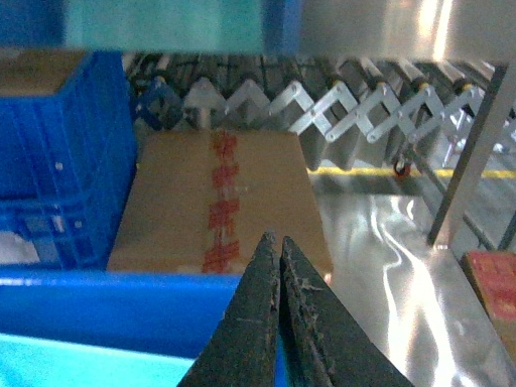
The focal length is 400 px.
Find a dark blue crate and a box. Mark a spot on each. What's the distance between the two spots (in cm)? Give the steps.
Dark blue crate: at (12, 147), depth ≈ 53.6 cm
Box: at (212, 189), depth ≈ 83.7 cm
Difference in the image plane ≈ 26.1 cm
Depth difference = 83.7 − 53.6 = 30.1 cm
Total distance = √(difference in the image plane² + depth difference²) = √(26.1² + 30.1²) = 39.8 cm
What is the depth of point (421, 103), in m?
1.05
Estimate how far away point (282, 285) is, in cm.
8.2
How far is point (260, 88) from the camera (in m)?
1.04
